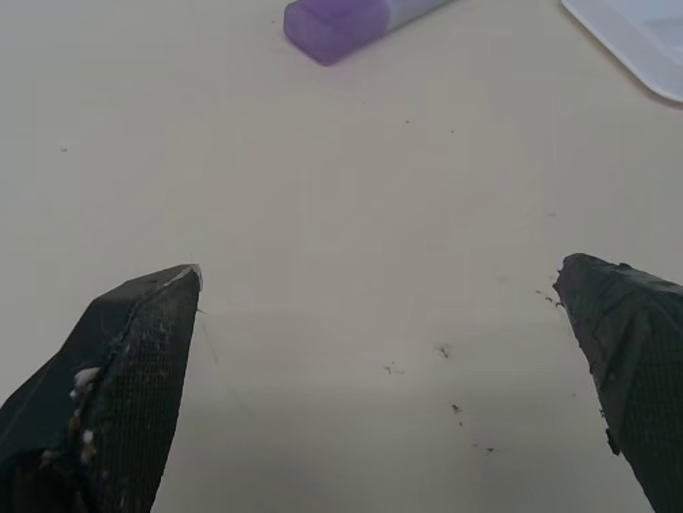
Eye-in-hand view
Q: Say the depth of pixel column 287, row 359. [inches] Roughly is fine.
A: 5
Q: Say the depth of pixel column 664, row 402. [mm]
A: 73
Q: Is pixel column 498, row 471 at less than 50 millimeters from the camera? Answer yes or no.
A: no
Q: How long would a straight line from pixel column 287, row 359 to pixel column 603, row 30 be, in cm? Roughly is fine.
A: 21
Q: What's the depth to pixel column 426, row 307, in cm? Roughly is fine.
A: 15
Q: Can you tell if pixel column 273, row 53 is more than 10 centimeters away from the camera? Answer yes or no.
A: yes
